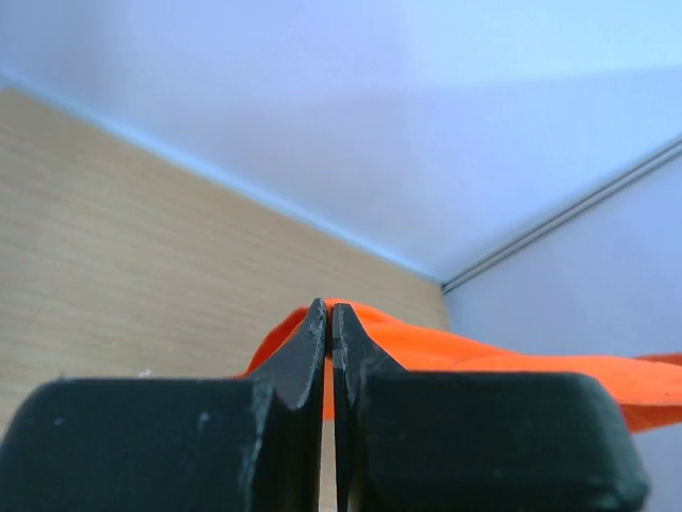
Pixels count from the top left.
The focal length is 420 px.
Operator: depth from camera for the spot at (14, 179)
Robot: 636 mm.
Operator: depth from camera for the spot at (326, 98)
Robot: 800 mm.
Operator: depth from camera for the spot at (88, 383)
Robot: 34 mm.
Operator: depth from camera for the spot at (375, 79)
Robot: 774 mm.
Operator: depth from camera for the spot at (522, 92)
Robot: 809 mm.
